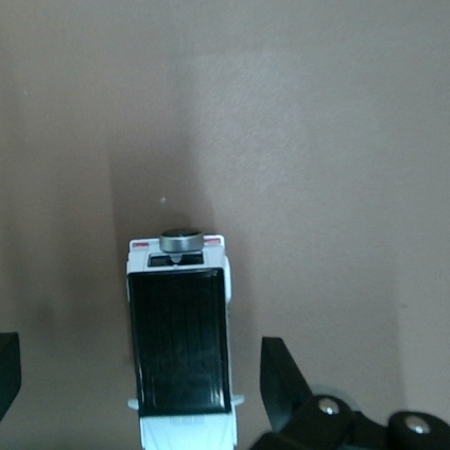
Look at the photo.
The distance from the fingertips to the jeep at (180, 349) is 1 in.
